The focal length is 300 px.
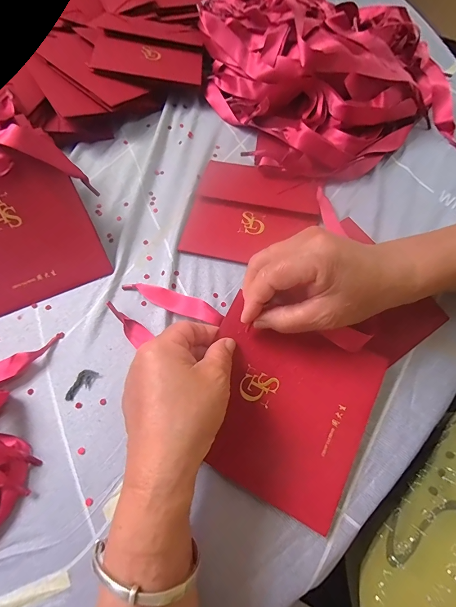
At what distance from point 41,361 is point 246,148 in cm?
33.7

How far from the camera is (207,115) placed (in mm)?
412

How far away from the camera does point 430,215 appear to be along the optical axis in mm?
335

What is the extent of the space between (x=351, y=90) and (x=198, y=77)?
0.655ft

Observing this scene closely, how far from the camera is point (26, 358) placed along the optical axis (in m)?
0.266

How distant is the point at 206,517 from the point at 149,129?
43.6 cm

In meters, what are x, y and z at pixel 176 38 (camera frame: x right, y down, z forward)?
(-0.073, -0.377, 0.425)

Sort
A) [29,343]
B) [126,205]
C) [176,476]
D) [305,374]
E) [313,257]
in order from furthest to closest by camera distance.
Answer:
1. [126,205]
2. [29,343]
3. [305,374]
4. [313,257]
5. [176,476]

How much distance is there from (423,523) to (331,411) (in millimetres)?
97

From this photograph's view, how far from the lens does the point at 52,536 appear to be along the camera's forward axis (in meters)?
0.221

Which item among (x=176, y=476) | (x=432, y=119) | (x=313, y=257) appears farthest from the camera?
(x=432, y=119)

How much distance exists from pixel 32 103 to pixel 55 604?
1.621ft

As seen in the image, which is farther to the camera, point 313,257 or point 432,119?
point 432,119

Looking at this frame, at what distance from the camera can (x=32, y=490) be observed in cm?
23.1

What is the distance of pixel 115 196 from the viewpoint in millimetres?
356

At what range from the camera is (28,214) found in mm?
288

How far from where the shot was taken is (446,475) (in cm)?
23.1

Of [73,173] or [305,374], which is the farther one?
[73,173]

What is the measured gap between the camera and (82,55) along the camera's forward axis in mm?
390

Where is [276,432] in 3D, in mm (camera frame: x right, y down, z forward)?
(39, 102, 237)

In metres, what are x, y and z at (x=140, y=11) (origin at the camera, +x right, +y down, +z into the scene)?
(-0.133, -0.445, 0.456)

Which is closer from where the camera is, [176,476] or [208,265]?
[176,476]

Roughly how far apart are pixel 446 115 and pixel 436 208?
0.448 feet
